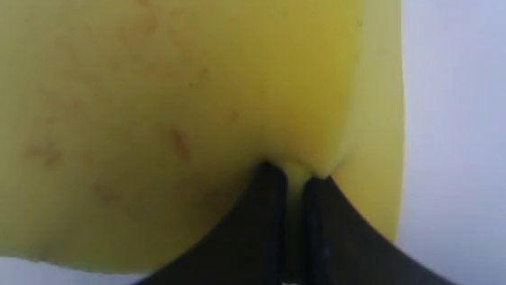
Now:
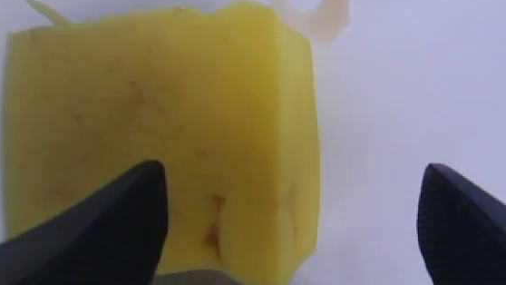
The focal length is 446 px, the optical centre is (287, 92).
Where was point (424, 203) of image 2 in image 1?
on the gripper
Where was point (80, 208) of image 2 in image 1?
on the gripper
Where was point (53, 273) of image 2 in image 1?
on the gripper
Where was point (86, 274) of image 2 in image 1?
on the gripper
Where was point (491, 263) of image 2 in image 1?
on the gripper
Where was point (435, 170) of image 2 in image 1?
on the gripper
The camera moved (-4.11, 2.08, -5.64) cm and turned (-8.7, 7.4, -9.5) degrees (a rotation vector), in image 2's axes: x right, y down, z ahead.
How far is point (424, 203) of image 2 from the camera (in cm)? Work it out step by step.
Same point in image 1: it moves with the camera, so can't triangulate
Depth by eye ≈ 11.4 cm
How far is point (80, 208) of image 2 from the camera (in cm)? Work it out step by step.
Same point in image 1: it moves with the camera, so can't triangulate
Depth by eye ≈ 8.9 cm
